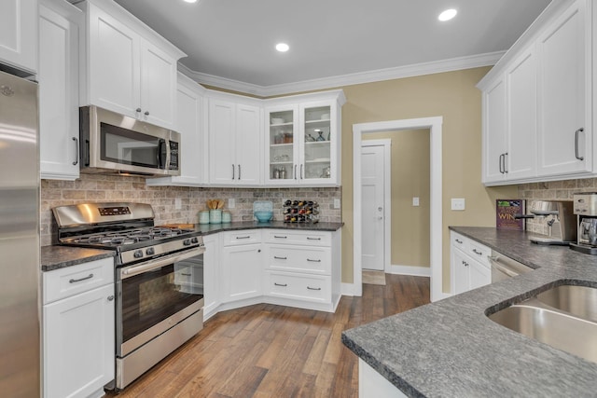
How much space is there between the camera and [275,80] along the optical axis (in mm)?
3545

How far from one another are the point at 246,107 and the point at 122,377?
278 centimetres

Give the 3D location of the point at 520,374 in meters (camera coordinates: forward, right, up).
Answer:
(0.49, 0.39, -0.31)

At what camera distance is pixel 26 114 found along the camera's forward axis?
125cm

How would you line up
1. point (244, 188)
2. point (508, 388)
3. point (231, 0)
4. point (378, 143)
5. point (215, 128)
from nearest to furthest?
1. point (508, 388)
2. point (231, 0)
3. point (215, 128)
4. point (244, 188)
5. point (378, 143)

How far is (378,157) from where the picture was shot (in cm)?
448

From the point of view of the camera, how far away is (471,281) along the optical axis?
2.45m

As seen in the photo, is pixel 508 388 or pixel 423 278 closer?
pixel 508 388

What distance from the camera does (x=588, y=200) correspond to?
1607mm

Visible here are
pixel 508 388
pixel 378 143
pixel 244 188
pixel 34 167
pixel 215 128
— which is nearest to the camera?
pixel 508 388

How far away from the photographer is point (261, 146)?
3.41 metres

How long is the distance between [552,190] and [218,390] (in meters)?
2.99

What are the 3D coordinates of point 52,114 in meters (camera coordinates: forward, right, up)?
(1.67, -1.49, 0.51)

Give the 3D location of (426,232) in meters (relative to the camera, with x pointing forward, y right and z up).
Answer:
(4.24, 1.97, -0.52)

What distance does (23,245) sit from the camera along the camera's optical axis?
1231 millimetres

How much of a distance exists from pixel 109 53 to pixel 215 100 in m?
1.29

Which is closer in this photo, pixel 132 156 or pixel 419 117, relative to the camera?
pixel 132 156

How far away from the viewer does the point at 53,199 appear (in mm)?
1904

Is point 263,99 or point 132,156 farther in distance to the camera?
point 263,99

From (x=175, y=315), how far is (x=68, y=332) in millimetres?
747

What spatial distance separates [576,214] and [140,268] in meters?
2.91

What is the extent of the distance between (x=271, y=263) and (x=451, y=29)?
287 centimetres

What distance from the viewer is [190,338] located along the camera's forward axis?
2373 mm
